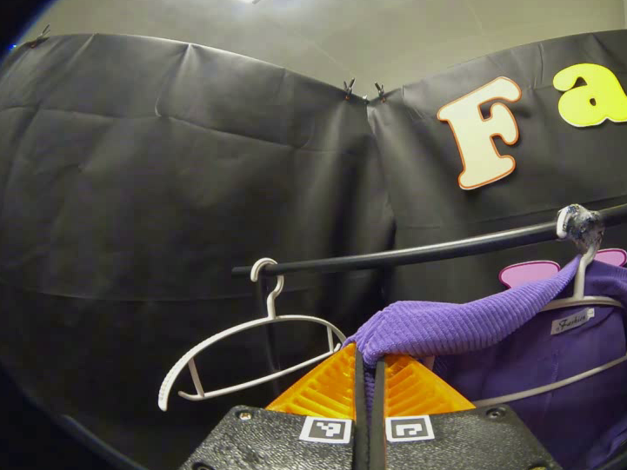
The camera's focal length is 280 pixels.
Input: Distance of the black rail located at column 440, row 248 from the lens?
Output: approx. 22.2 centimetres
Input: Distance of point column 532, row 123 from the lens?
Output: approx. 45.9 centimetres
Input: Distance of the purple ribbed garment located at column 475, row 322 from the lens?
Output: approx. 11.5 centimetres
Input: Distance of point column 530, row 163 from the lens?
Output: approx. 47.5 centimetres
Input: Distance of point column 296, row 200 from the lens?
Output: approx. 61.7 centimetres
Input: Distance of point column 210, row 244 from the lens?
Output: approx. 48.2 centimetres
